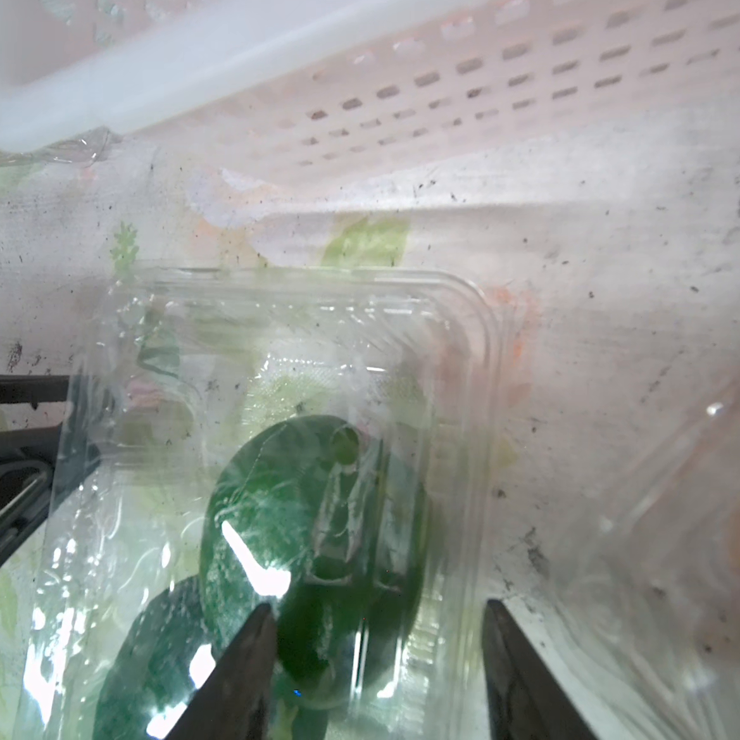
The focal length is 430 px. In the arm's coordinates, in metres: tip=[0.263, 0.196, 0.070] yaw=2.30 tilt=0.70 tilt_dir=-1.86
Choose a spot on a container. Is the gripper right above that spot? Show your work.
Container: at (435, 87)
Going straight down, the gripper lands at: (448, 548)
Error right in the image ≈ 0.012 m, after correcting for the viewing angle (in raw pixels, the point is left of the landing spot)
Error up in the image ≈ 0.122 m
Image right, in the arm's axes = (cos(yaw), sin(yaw)) = (cos(2.30), sin(2.30)) = (-0.666, 0.746)
Image up, in the arm's axes = (-sin(yaw), cos(yaw)) = (-0.746, -0.666)
Move = error right × image right + error up × image up = 0.012 × (-0.666, 0.746) + 0.122 × (-0.746, -0.666) = (-0.099, -0.072) m
Goal = tip + move = (0.263, 0.196) + (-0.099, -0.072) = (0.164, 0.124) m
Length of the move = √((-0.099)² + (-0.072)²) = 0.122 m
Lined up (within 0.02 m)? 0.122 ≥ 0.02, so no
